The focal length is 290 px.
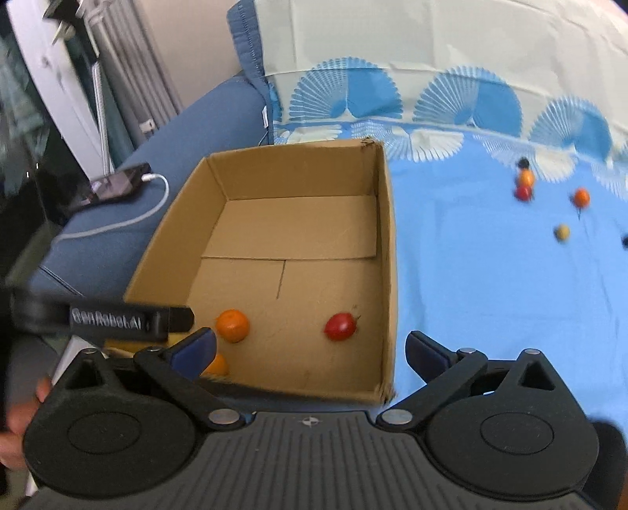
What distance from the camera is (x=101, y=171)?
89.3cm

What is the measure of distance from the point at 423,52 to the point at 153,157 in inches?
22.90

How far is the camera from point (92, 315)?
0.116 meters

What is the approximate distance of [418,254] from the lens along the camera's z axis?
1.338ft

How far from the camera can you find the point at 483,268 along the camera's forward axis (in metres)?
0.370

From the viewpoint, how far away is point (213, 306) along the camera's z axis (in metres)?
0.378

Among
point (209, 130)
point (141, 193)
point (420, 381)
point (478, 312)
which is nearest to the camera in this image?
point (420, 381)

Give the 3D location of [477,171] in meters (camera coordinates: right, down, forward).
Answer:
(0.326, -0.180, 0.489)

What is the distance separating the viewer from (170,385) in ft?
0.222

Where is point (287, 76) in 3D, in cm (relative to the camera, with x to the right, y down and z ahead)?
(-5.5, -44.1, 59.3)

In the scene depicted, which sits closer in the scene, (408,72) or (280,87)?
(408,72)

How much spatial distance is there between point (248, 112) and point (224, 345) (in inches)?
19.59

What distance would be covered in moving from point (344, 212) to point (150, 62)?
3.008ft

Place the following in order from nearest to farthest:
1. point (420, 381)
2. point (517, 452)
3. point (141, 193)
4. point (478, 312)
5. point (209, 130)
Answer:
point (517, 452) → point (420, 381) → point (478, 312) → point (141, 193) → point (209, 130)

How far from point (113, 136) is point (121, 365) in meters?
0.921

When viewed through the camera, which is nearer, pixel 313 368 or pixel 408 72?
pixel 313 368

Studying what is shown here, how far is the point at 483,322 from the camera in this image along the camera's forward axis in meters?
0.322

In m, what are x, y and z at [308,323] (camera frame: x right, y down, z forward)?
(-0.003, 0.071, 0.343)

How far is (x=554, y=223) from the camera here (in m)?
0.382

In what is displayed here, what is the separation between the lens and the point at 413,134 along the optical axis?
1.935ft

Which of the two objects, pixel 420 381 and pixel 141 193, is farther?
pixel 141 193

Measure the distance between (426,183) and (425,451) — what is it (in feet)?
1.703

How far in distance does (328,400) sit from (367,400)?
29 millimetres
